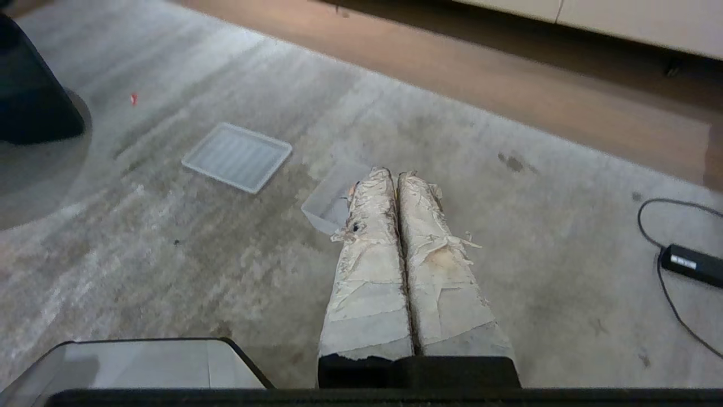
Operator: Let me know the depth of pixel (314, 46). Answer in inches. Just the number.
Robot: 53.0
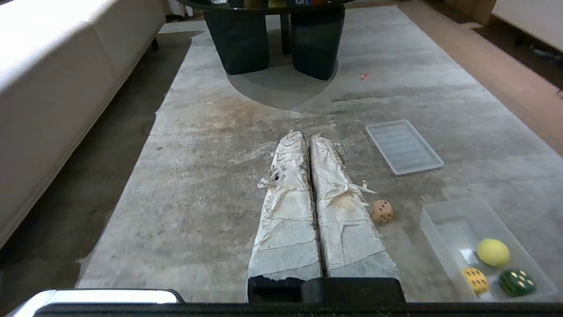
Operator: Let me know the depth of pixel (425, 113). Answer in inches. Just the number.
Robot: 46.8
